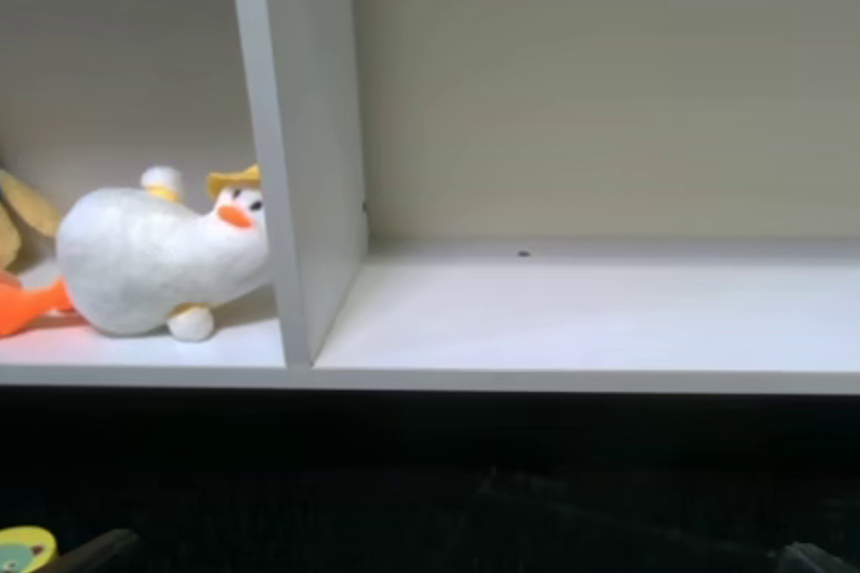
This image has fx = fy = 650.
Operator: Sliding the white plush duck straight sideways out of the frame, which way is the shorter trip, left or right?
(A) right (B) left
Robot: (B)
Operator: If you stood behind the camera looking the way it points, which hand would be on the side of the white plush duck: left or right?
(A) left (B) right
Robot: (A)
